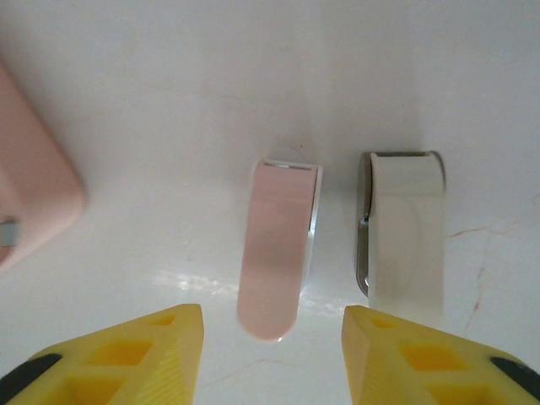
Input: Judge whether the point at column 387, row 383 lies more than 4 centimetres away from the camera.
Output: yes
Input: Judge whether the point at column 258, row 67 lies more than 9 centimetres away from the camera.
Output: yes
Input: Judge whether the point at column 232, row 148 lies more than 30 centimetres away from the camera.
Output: no
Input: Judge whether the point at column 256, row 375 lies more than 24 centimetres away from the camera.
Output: no
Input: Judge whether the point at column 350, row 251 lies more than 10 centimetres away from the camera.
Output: yes
